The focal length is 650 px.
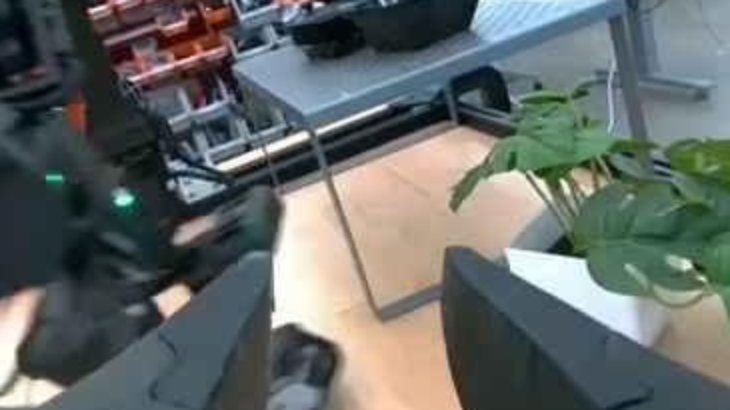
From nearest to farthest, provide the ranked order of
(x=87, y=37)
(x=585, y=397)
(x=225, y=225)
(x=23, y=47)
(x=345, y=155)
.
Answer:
(x=585, y=397) < (x=23, y=47) < (x=225, y=225) < (x=87, y=37) < (x=345, y=155)

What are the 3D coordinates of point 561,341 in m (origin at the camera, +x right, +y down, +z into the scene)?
(0.021, 0.015, 0.075)

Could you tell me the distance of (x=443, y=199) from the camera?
1.960ft

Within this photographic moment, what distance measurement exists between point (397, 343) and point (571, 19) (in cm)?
24.0

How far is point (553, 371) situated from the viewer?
72 millimetres

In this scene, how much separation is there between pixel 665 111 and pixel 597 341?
2.933 meters

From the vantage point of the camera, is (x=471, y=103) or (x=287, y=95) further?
(x=471, y=103)

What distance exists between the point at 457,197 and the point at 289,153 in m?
0.469

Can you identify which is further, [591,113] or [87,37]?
[87,37]

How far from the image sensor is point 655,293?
0.904ft

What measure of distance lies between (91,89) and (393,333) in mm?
416

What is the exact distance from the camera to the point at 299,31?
532mm

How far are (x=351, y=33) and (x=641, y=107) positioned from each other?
217mm

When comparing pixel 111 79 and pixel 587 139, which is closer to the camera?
pixel 587 139

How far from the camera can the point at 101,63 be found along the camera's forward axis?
631 mm

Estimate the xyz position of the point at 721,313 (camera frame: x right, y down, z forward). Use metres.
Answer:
(0.188, 0.057, 0.371)

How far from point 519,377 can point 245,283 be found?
37 mm

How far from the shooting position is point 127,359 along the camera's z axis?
0.066 meters

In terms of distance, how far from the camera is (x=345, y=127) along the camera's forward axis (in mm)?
794

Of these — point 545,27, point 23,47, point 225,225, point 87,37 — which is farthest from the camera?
point 87,37

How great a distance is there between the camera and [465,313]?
3.73 inches

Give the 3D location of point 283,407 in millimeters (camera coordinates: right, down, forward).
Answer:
(-46, 111, 358)

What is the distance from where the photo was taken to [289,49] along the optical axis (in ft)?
2.091
